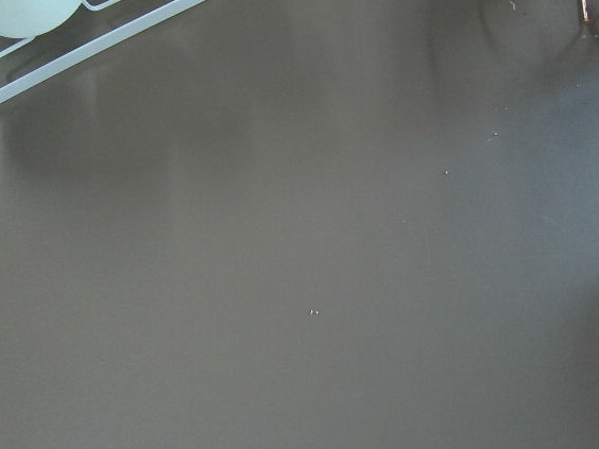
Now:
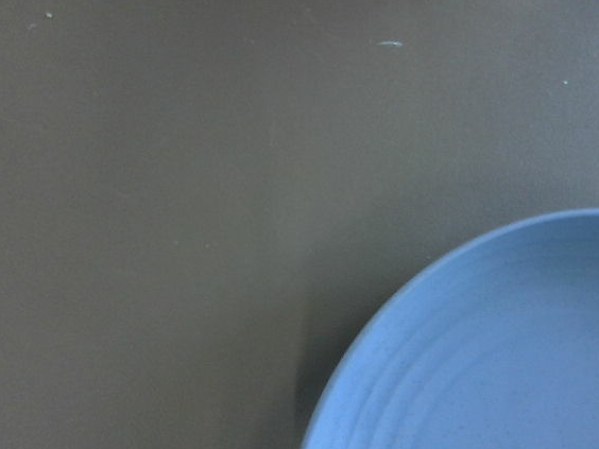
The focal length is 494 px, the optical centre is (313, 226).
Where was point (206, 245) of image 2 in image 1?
[590, 238]
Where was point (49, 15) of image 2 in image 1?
[495, 133]
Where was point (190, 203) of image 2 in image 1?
[578, 217]
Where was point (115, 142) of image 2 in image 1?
[537, 192]
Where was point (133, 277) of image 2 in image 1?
[559, 257]
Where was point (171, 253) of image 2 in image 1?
[574, 243]
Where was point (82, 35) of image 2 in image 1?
[511, 141]
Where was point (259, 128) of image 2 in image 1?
out of view
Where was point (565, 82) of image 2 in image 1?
out of view
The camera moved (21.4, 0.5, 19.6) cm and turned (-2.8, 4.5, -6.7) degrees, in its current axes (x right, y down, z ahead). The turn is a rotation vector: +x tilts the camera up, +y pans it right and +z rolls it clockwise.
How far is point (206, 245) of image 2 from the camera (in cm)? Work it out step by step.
In image 1: (590, 238)
Lens distortion: small
Without the rotation = (590, 238) rotated by (2.8, -4.5, 6.7) degrees = (539, 243)
Shift in x = 539 − 206 = 333 px
Pixels from centre = 539 − 313 = 226 px
Depth = (focal length × move right − pixels from centre × move ahead) / shift = (494 × 21.4 − 226 × 19.6) / 333 = (10571.6 − 4429.6) / 333 = 6142 / 333 = 18.4 cm
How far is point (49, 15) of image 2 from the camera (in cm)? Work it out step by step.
In image 1: (495, 133)
Lens distortion: small
Without the rotation = (495, 133) rotated by (2.8, -4.5, 6.7) degrees = (464, 130)
Shift in x = 464 − 49 = 415 px
Pixels from centre = 464 − 313 = 151 px
Depth = (focal length × move right − pixels from centre × move ahead) / shift = (494 × 21.4 − 151 × 19.6) / 415 = (10571.6 − 2959.6) / 415 = 7612 / 415 = 18.3 cm
